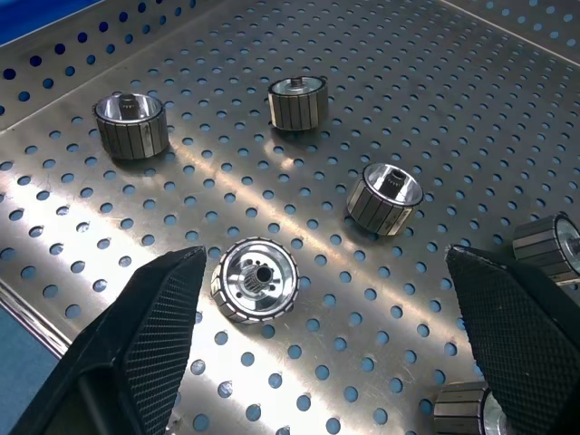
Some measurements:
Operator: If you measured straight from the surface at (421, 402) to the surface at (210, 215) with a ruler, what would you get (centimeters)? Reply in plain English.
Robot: approx 14.6 cm
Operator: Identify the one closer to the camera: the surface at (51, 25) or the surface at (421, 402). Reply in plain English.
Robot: The surface at (421, 402), I think.
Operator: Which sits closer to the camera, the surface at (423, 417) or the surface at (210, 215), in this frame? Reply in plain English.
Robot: The surface at (423, 417), by the look of it.
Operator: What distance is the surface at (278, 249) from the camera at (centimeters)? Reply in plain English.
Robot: 17.1 cm, roughly.
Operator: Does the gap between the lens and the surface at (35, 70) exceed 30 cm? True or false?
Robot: false
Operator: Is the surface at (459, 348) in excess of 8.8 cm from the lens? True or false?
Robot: true
